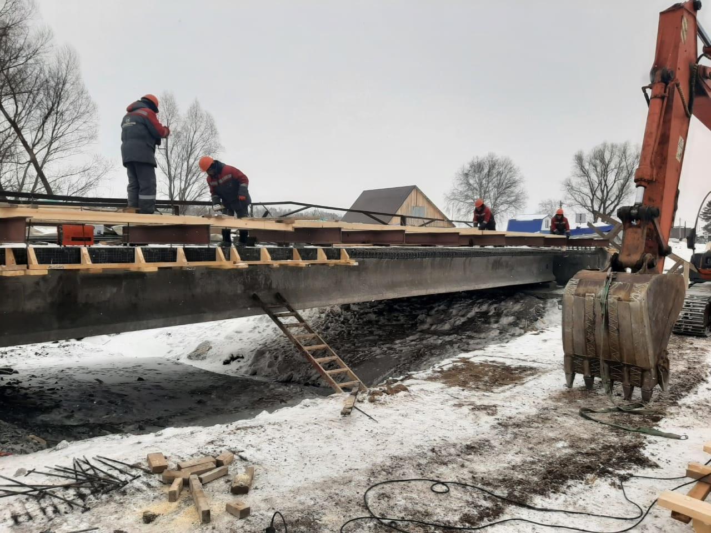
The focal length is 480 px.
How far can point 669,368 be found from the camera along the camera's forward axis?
646 centimetres

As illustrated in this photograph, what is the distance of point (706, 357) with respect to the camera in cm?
846

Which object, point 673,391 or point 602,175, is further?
point 602,175

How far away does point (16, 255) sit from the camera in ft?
16.7

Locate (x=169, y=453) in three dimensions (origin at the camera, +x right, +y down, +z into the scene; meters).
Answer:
(-1.85, 1.86, 4.73)

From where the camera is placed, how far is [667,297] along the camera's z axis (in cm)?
591

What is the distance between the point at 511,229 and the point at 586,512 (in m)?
46.3

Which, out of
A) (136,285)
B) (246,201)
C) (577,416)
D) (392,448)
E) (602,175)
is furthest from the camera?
(602,175)

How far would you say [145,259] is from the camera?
20.2 feet

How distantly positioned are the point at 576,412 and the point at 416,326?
8.13 metres

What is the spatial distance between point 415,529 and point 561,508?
1.20 meters

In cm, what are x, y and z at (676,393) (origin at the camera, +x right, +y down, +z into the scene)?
(440, 174, 652)

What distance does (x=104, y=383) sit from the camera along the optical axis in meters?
10.2

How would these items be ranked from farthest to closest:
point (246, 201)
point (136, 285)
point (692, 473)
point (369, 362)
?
point (369, 362) → point (246, 201) → point (136, 285) → point (692, 473)

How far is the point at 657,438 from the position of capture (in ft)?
16.6

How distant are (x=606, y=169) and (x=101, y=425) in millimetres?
65233

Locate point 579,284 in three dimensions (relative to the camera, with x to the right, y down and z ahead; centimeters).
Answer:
(287, 23, 613)

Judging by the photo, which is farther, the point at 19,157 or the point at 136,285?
the point at 19,157

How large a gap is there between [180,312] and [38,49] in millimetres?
21349

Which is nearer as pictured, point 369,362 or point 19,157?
point 369,362

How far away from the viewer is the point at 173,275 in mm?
7520

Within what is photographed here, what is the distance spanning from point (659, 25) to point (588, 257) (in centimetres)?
1075

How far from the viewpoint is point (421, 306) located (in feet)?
50.3
